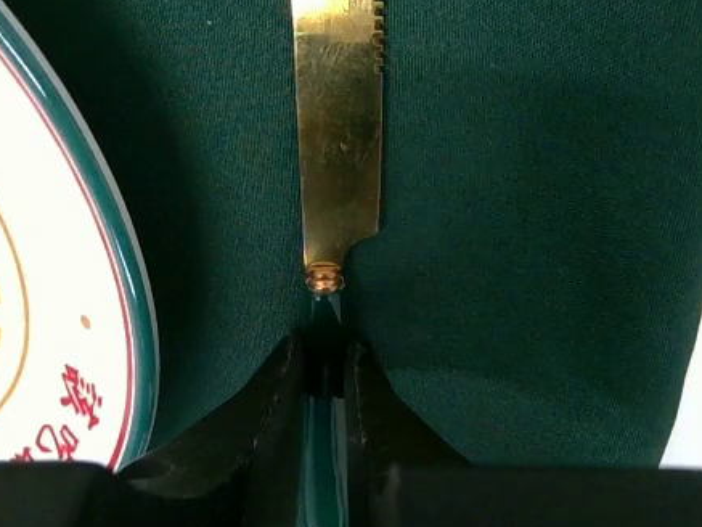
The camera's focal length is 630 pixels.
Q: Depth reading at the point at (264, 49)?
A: approx. 11.8 centimeters
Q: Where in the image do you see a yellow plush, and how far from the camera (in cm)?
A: not found
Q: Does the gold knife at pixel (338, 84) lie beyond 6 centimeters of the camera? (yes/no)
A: yes
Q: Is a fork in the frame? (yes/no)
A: no
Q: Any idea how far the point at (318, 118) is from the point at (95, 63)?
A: approx. 4.5 centimeters
